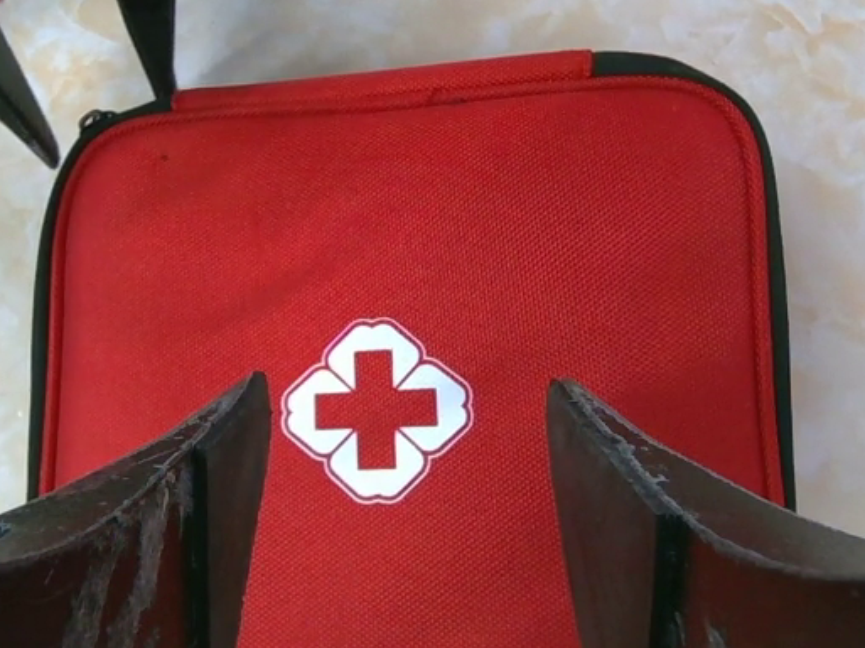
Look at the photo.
The fingertips would draw level with the black zipper edging @ (612,63) after a forward move of 13.5 centimeters.
In the photo, the black zipper edging @ (612,63) is found to the right of the gripper.
